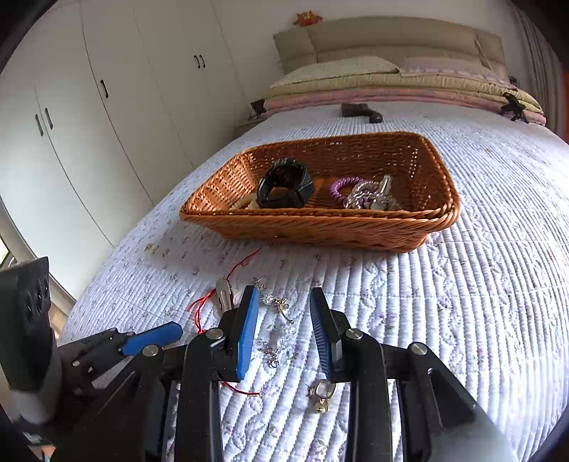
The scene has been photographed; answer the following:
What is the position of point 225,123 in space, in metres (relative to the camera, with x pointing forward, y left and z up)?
(1.594, 0.484, 0.938)

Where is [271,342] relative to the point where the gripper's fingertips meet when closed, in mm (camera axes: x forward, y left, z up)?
(29, 11, -47)

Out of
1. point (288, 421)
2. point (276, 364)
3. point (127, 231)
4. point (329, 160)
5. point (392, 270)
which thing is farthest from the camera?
point (127, 231)

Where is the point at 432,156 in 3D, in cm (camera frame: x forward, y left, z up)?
(17.4, -15.1, 8.1)

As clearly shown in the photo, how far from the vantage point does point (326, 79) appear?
0.889 meters

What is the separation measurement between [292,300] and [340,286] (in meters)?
0.042

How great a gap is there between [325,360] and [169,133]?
1.477 meters

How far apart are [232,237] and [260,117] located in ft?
5.622

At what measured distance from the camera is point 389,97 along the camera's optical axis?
80.0 centimetres

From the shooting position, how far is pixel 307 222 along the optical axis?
0.159 meters

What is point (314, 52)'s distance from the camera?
1176 mm

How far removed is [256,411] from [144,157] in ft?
4.317

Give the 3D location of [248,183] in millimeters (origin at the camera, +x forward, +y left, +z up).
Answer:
(338, 57, 85)

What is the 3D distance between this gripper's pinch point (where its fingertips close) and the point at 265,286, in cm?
7.6

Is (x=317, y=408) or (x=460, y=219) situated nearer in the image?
(x=317, y=408)

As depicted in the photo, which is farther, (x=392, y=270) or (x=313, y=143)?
(x=313, y=143)

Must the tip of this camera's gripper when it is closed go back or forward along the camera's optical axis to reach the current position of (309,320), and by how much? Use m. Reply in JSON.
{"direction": "forward", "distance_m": 0.035}

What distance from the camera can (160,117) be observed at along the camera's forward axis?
105.2 centimetres

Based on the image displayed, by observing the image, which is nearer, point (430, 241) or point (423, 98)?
point (430, 241)

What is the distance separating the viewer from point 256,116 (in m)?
1.721

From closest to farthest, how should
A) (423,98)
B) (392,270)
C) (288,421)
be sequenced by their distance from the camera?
1. (288,421)
2. (392,270)
3. (423,98)

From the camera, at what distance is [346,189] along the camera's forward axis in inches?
9.82

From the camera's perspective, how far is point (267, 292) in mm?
197

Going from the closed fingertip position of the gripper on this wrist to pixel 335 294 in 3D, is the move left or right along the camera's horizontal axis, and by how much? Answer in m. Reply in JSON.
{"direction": "right", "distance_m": 0.042}

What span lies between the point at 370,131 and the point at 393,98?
603mm

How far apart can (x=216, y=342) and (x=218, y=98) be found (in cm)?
190.5

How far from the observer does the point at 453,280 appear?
0.144 metres
